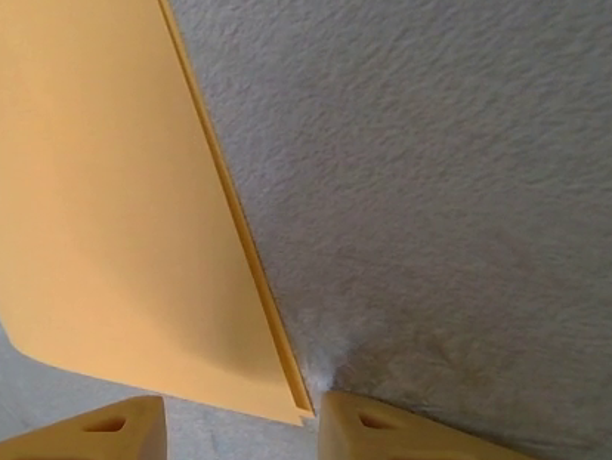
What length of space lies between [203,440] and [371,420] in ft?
0.184

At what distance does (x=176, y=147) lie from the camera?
0.082 meters

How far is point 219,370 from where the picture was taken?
0.353 ft

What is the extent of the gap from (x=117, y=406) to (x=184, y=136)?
0.041 meters

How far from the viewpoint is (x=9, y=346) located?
168 mm

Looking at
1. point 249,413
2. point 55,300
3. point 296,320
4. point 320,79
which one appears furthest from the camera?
point 55,300

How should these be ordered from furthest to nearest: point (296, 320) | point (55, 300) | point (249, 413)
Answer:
point (55, 300) → point (249, 413) → point (296, 320)

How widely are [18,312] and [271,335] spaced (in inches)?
3.58

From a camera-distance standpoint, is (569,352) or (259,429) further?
(259,429)

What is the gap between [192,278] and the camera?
9.7 centimetres

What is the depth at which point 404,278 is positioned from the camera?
0.073m

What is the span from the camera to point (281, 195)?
7.7 centimetres

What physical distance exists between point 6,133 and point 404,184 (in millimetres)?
80

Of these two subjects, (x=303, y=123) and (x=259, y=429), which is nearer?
(x=303, y=123)

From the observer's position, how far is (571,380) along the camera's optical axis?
2.69 inches

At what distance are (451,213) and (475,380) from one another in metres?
0.024

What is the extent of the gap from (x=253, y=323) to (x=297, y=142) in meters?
0.035

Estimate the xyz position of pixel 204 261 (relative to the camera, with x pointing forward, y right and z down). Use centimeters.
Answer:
(9.2, -1.6, 0.5)

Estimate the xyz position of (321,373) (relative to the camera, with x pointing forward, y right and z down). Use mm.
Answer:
(92, 2, 22)

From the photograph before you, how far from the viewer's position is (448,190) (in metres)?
0.064

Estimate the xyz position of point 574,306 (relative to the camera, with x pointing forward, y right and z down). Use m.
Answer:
(0.063, 0.027, 0.008)

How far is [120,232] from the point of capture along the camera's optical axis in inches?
4.01

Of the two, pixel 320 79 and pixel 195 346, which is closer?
pixel 320 79
